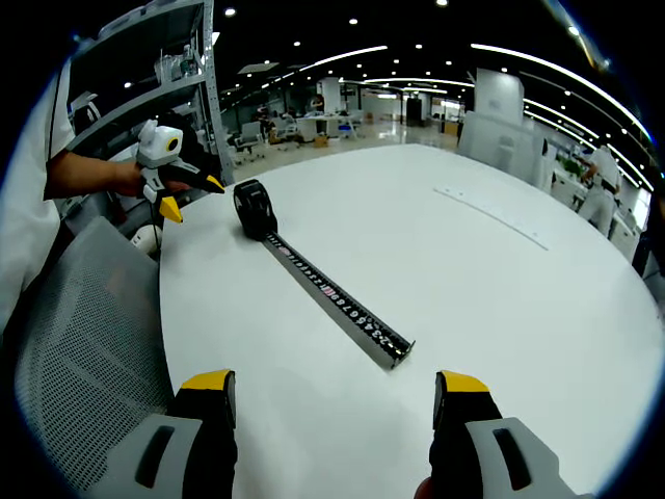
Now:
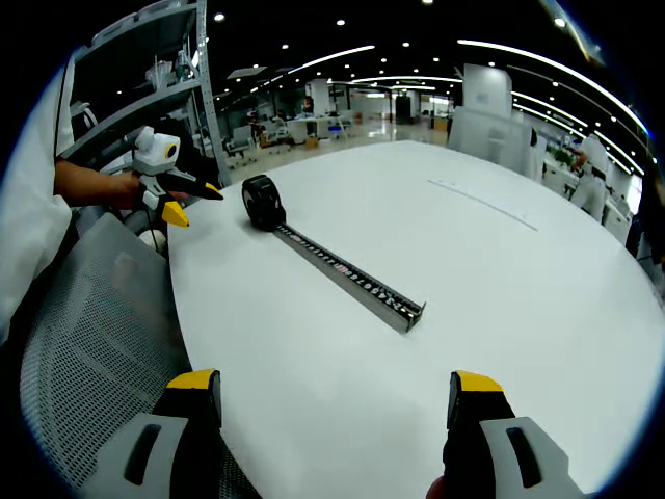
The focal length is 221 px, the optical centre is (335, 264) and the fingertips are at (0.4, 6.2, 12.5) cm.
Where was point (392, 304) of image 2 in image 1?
[378, 337]
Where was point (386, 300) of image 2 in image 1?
[372, 333]
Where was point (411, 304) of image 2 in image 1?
[400, 339]
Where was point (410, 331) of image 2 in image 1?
[396, 368]
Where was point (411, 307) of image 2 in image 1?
[400, 342]
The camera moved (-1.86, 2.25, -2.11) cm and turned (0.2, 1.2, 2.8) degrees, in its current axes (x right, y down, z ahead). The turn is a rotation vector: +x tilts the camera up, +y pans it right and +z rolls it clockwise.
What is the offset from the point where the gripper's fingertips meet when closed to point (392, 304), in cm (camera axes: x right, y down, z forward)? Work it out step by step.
In image 1: (378, 337)
Lens distortion: small
Without the rotation = (378, 337) rotated by (-0.2, -1.2, -2.8) degrees = (377, 335)
Shift in y = 335 - 304 = 31 px
Pixels from centre = 335 - 264 = 71 px
Depth = (focal length * move down - pixels from centre * move ahead) / shift = (221 * 2.25 - 71 * (-2.11)) / 31 = (497.25 - (-149.81)) / 31 = 647.06 / 31 = 20.9 cm
Right of the camera: about 5.6 cm
Down from the camera: about 3.9 cm
Offset = (right, down, depth) - fingertips = (5.6, 3.9, 20.9) - (0.4, 6.2, 12.5) = (5.2, -2.3, 8.4) cm
Between the fingers? no
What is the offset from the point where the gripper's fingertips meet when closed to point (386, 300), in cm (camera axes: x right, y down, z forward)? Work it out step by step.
In image 1: (372, 333)
Lens distortion: small
Without the rotation = (372, 333) rotated by (-0.2, -1.2, -2.8) degrees = (371, 332)
Shift in y = 332 - 300 = 32 px
Pixels from centre = 332 - 264 = 68 px
Depth = (focal length * move down - pixels from centre * move ahead) / shift = (221 * 2.25 - 68 * (-2.11)) / 32 = (497.25 - (-143.48)) / 32 = 640.73 / 32 = 20.0 cm
Right of the camera: about 4.7 cm
Down from the camera: about 3.4 cm
Offset = (right, down, depth) - fingertips = (4.7, 3.4, 20.0) - (0.4, 6.2, 12.5) = (4.3, -2.8, 7.5) cm
Between the fingers? no
